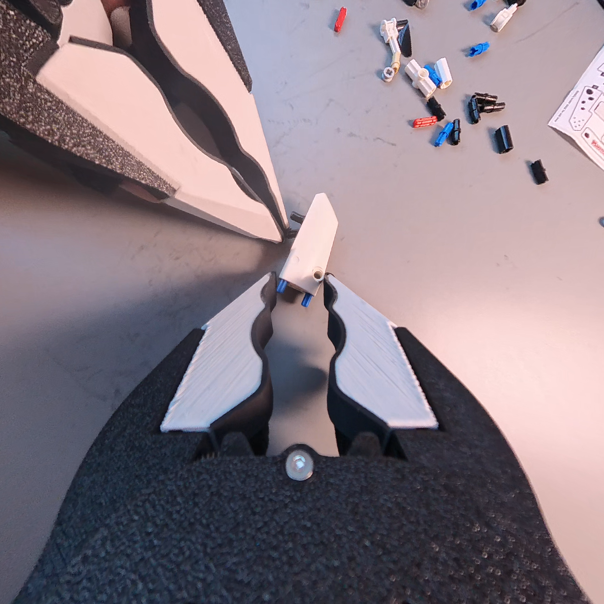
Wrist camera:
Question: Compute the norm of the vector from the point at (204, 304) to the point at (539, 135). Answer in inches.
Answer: 10

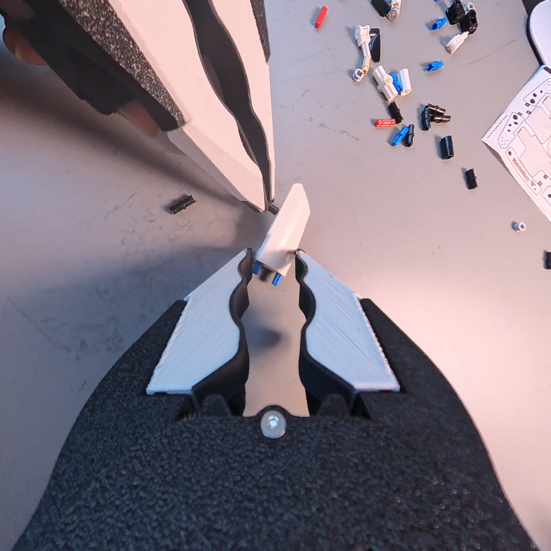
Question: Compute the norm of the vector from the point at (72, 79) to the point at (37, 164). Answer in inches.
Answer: 3

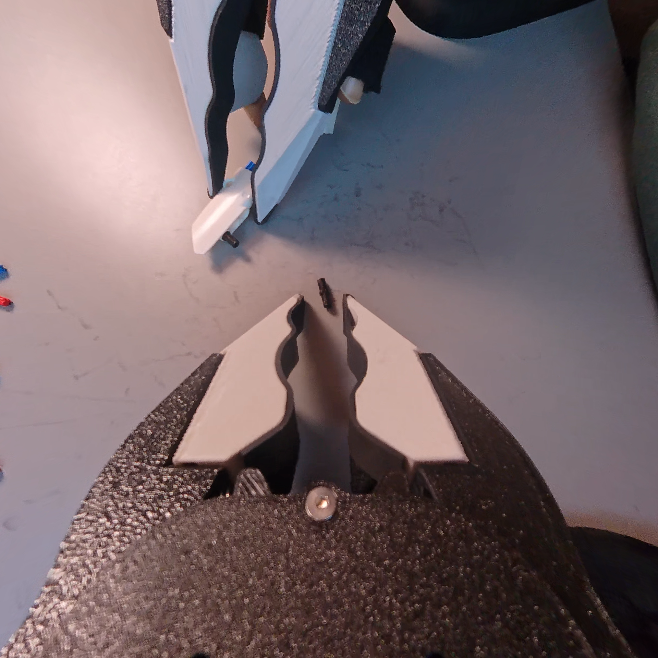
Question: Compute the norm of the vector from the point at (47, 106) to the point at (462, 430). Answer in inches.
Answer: 11

